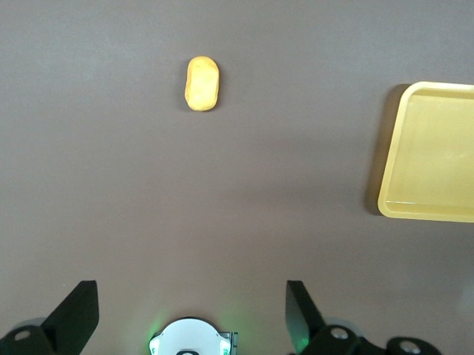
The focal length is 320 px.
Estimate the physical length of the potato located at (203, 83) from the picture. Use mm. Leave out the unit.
93
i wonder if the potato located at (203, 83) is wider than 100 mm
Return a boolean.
False
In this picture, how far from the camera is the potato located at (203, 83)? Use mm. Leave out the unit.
537
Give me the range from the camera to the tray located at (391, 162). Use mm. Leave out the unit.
608
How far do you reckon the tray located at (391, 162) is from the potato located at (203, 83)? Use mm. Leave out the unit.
388
